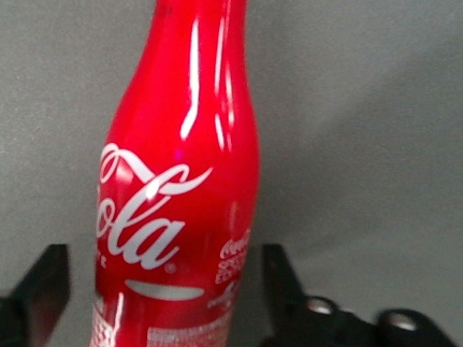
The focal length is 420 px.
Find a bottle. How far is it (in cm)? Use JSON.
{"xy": [177, 188], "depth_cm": 11.2}
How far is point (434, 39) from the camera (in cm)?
15.1
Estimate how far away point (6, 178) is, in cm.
17.1
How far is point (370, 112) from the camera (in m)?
0.16
